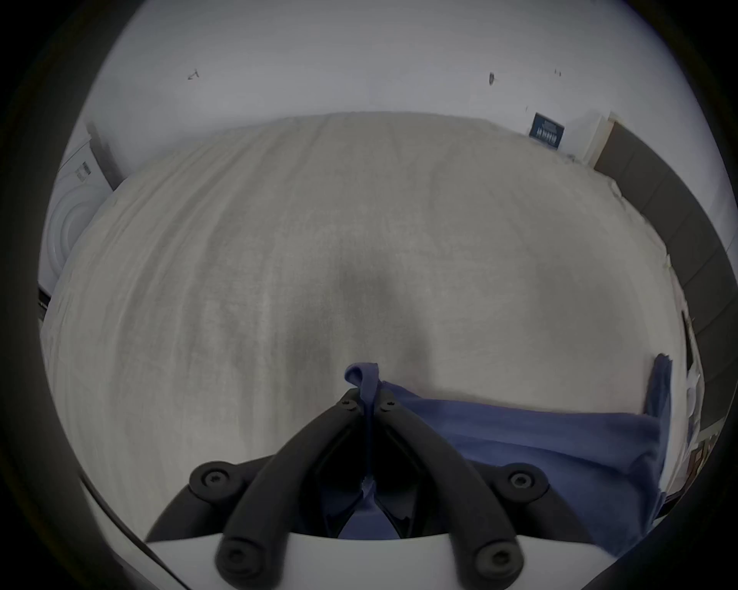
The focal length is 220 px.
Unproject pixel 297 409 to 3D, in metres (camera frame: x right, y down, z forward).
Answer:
(-0.045, 0.071, 0.119)

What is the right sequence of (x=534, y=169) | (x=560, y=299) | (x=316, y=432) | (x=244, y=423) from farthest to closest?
(x=534, y=169)
(x=560, y=299)
(x=244, y=423)
(x=316, y=432)

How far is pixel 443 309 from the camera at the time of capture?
156mm

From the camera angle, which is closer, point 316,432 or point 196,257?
point 316,432

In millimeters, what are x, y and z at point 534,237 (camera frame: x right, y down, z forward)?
(195, -68, 204)

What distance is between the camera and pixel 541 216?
0.230 meters

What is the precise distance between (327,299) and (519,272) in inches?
7.01

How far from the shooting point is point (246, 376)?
0.126m

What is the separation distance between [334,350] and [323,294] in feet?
0.143

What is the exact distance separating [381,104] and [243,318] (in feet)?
2.425

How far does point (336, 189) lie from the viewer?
0.746 feet

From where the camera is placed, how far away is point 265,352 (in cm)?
13.5

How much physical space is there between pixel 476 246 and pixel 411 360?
0.128 m

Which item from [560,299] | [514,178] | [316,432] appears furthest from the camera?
[514,178]

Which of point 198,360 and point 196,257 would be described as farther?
point 196,257

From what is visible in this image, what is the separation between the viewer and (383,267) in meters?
0.172

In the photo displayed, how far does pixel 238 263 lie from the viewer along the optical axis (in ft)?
0.564

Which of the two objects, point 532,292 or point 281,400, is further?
point 532,292

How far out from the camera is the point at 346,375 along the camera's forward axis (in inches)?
5.05

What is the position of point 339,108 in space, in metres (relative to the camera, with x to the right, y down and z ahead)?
(-0.097, -0.598, 0.521)

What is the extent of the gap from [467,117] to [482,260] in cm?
69.8

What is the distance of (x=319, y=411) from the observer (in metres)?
0.119

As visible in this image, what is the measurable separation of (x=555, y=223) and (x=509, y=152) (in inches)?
10.37
